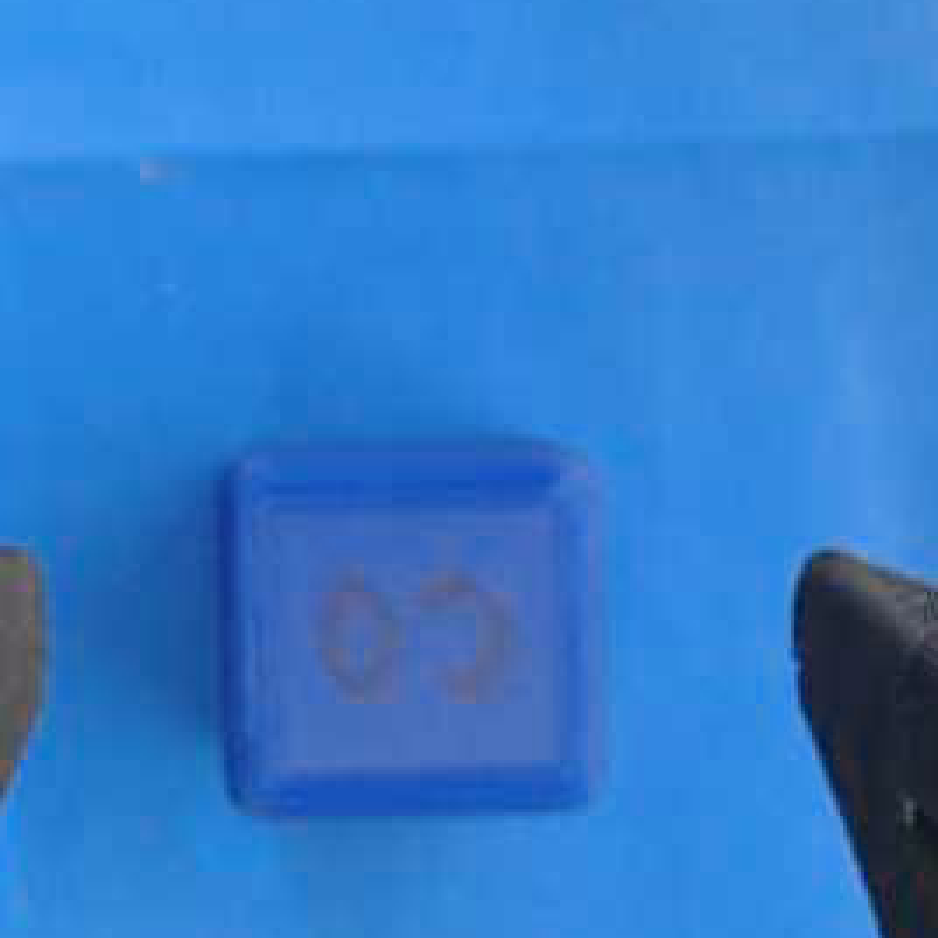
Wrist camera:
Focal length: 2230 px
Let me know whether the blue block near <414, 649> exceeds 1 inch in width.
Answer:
yes
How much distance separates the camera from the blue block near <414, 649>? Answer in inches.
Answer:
Close to 9.4 inches.
